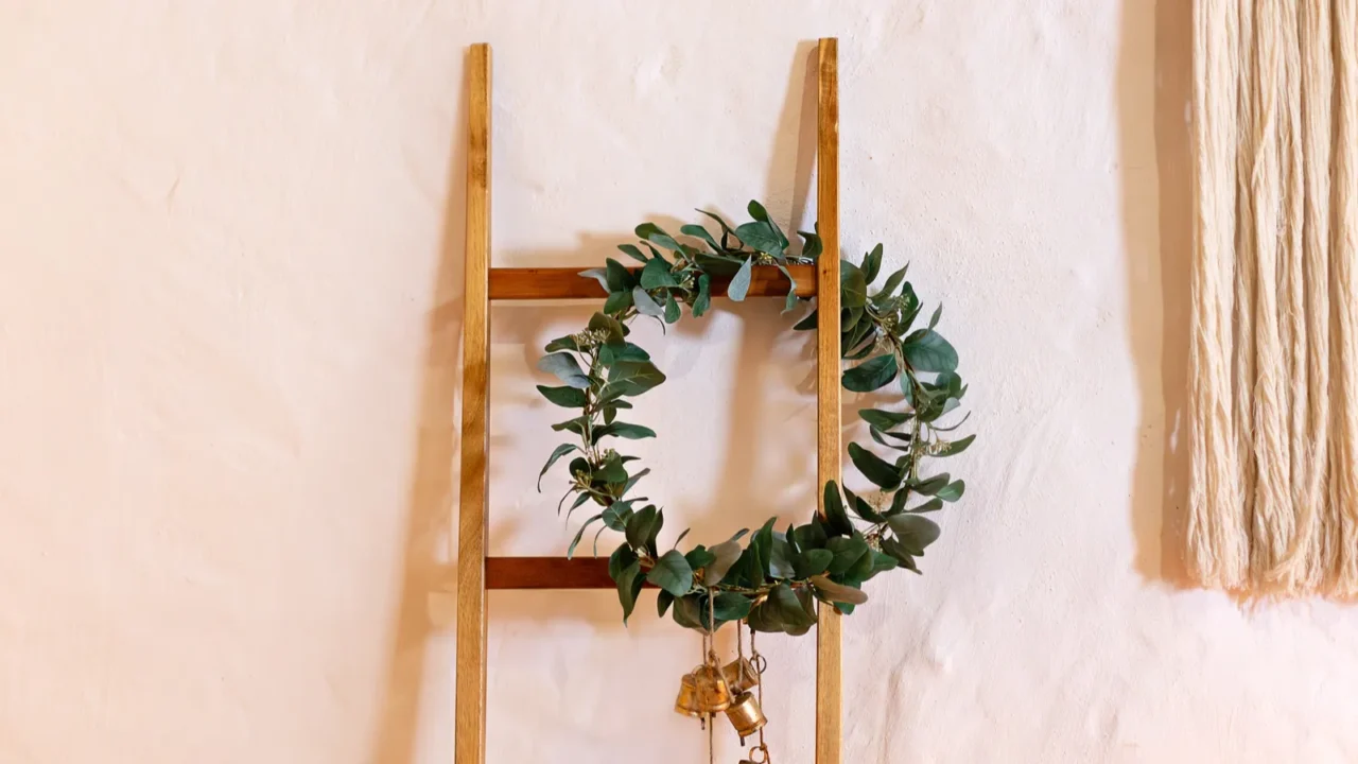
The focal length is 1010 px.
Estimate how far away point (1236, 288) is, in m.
1.126
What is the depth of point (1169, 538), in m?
1.157
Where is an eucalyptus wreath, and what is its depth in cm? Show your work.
Location: (766, 552)
Opposite edges: (582, 275), (921, 552)
Apparent size = √((921 - 582)² + (552 - 275)²) = 438 px
Actual size ≈ 46.0 cm
Depth = focal length · actual size / apparent size = 1010 · 46.0 / 438 = 106.1 cm
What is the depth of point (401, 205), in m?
1.170
